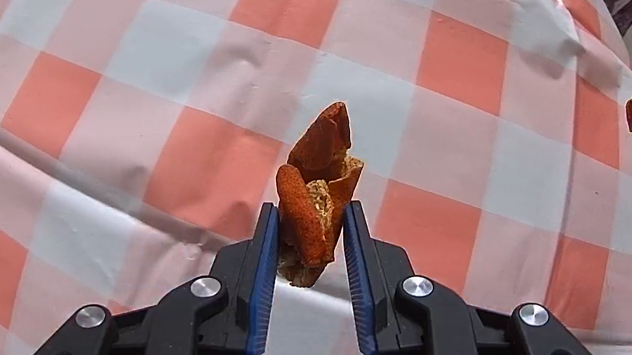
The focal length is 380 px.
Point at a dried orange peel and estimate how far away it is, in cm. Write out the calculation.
Location: (317, 180)
Edges: (285, 277), (341, 102)
Size in pixels = √((341 − 285)² + (277 − 102)²) = 184 px
Real size ≈ 5.8 cm
Depth = focal length × real size / size in pixels = 380 × 5.8 / 184 = 12.0 cm
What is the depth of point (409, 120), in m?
0.204
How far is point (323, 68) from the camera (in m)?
0.210
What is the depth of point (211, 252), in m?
0.173
